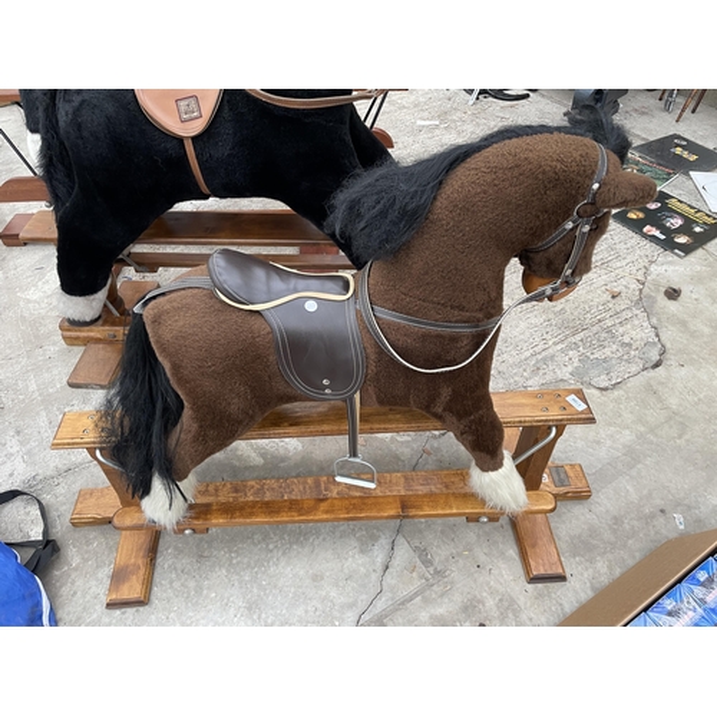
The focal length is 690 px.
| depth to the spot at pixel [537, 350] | 2.17 m |
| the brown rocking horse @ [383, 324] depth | 1.29 m |
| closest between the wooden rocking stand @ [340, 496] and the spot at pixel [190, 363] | the spot at pixel [190, 363] |
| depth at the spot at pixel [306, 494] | 1.65 m |
